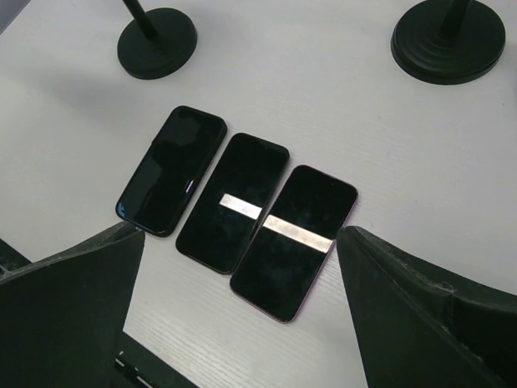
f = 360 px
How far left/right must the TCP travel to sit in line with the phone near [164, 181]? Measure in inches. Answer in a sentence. The lateral move that lines the hand up with the phone near [164, 181] is 3.4 in left.
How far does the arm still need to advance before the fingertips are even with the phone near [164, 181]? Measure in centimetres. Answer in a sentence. The phone near [164, 181] lies ahead of the gripper tips, along the gripper axis, by 17.9 cm.
